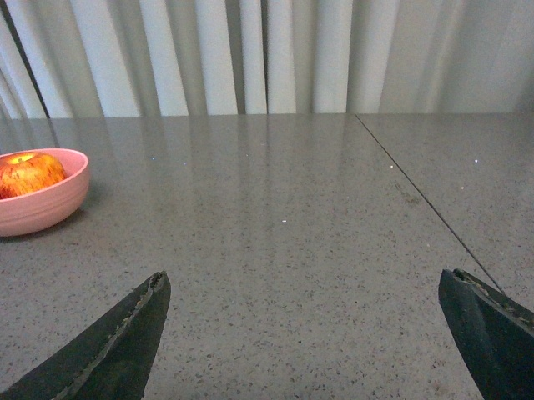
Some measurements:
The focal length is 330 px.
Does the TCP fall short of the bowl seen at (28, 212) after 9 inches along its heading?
nope
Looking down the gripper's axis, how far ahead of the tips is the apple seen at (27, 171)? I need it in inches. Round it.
9 inches
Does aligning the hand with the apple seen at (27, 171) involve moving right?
nope
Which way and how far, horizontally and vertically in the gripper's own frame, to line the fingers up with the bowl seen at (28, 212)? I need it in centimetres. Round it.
22 centimetres to the left; 8 centimetres down
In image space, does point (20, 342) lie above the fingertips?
nope
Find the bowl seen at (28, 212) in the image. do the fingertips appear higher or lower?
lower
